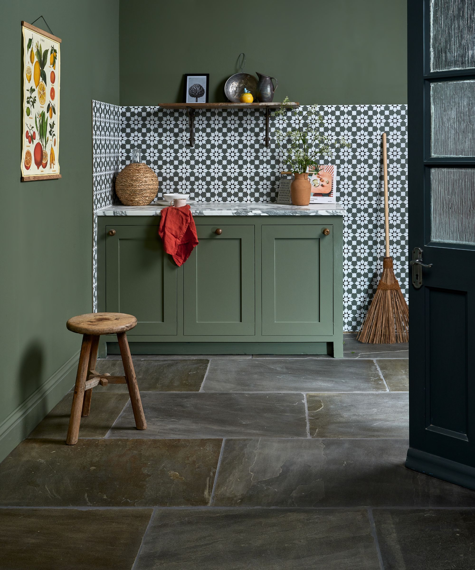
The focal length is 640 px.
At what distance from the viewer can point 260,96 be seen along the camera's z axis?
4797mm

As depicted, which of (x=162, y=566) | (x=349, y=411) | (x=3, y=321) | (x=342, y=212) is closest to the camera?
(x=162, y=566)

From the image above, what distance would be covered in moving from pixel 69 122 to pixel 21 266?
3.68ft

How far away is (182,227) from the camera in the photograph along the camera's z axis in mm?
4309

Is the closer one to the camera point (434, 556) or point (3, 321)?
point (434, 556)

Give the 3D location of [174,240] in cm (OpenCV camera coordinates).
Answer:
(-42, -30, 431)

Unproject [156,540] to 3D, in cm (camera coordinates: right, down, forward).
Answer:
(-28, 87, 219)

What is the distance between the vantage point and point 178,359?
4.41m

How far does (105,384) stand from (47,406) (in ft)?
1.41

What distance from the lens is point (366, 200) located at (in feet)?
16.6

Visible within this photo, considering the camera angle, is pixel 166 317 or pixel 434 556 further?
pixel 166 317

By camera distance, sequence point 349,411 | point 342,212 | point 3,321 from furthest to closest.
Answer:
1. point 342,212
2. point 349,411
3. point 3,321

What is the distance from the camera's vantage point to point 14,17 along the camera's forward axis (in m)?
2.89

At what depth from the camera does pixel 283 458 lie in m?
2.84

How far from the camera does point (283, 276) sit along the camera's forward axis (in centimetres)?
438

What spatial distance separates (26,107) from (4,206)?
53cm

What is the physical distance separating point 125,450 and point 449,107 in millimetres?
2023

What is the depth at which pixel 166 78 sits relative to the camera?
16.3ft

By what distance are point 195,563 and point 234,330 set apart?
8.07ft

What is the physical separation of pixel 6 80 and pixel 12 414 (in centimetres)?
150

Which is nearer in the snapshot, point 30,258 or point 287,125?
point 30,258

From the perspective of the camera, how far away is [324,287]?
4.37 m

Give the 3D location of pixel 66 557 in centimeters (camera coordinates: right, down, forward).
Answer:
(-56, 89, 210)
